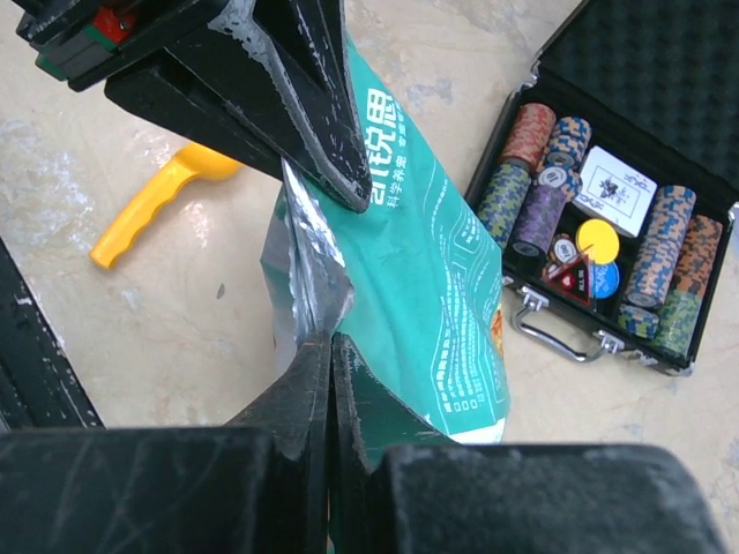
What distance separates the surface at (495,514) from the surface at (651,397) (metres)?
Around 0.630 m.
What distance separates the surface at (320,301) from the surface at (141,420) (metres)?
Around 0.352 m.
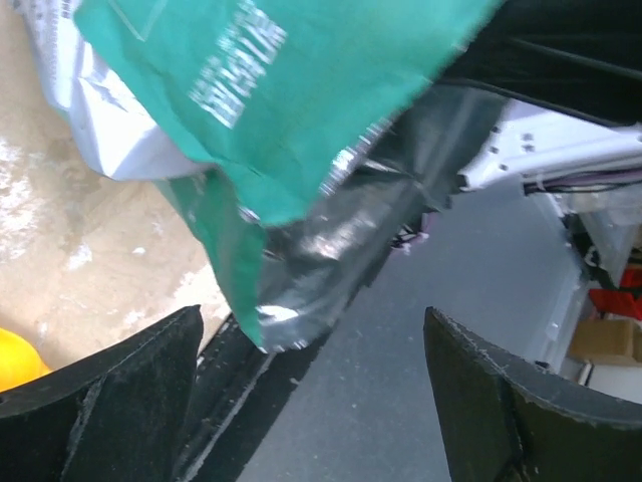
What distance separates the surface at (596,238) from the surface at (33,384) (metres)?
Around 1.058 m.
What distance separates the surface at (573,332) from the surface at (458,130) (metres)?
Around 0.834 m.
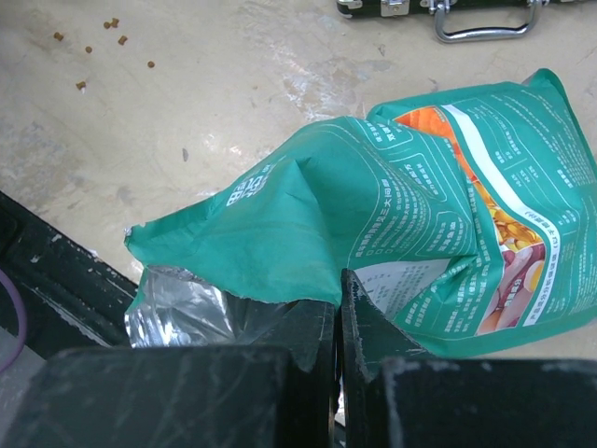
What distance separates the surface at (304,79) from the surface at (420,28) (metres)?
Around 0.135 m.
What distance separates the surface at (289,23) from the surface at (16,172) (metres)?
Around 0.347 m.
